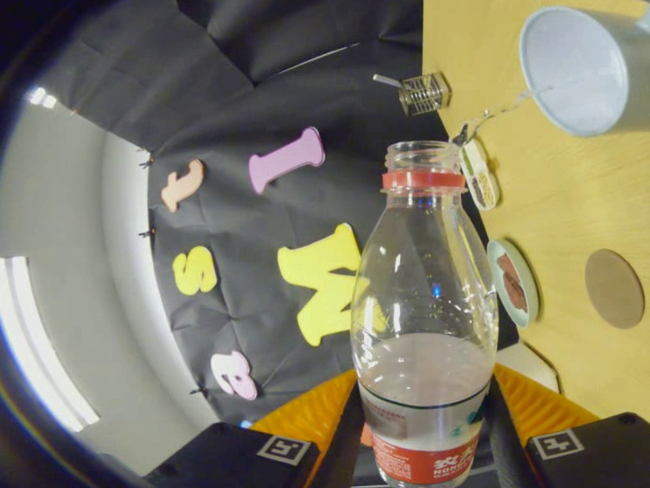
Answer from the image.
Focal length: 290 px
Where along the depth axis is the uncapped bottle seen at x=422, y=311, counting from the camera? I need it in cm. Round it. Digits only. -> 9
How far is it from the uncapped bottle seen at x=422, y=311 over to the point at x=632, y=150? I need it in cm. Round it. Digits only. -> 27
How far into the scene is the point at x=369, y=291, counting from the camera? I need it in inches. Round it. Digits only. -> 4
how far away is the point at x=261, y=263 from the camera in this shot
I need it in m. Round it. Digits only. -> 1.01
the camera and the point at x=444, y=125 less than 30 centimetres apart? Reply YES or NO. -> NO.
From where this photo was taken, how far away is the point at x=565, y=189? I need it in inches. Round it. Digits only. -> 11
